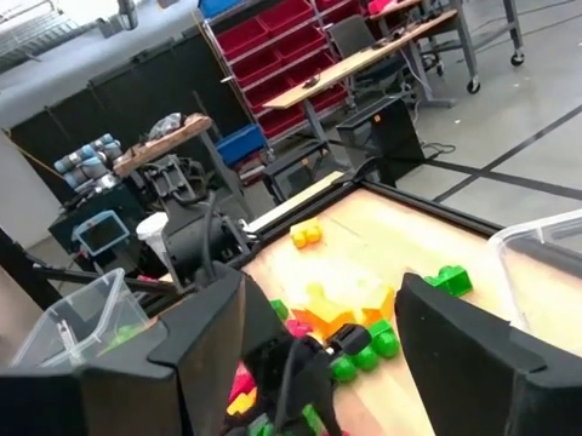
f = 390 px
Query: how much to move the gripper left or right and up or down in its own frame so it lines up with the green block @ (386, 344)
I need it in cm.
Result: 11.5 cm right; 26.4 cm down
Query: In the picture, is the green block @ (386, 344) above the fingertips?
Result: no
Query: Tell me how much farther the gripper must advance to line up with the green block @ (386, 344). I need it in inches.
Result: 12.2 in
